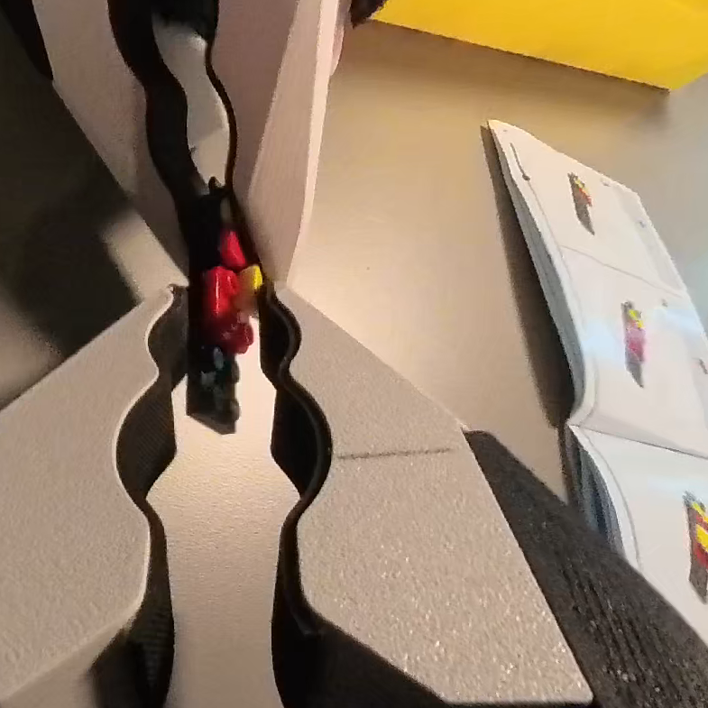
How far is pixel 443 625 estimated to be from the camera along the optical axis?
73 mm

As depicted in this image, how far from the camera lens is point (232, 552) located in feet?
0.518

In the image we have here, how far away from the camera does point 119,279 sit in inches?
6.54

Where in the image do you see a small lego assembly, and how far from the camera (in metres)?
[219,317], 0.141 metres

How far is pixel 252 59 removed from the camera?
13.9cm

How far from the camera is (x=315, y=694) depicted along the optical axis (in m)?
0.074

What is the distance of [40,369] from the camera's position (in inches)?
5.67

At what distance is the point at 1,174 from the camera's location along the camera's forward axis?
0.155 meters

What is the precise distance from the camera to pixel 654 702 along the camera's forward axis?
70 millimetres

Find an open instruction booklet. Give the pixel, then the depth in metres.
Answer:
(655, 336), 0.306 metres
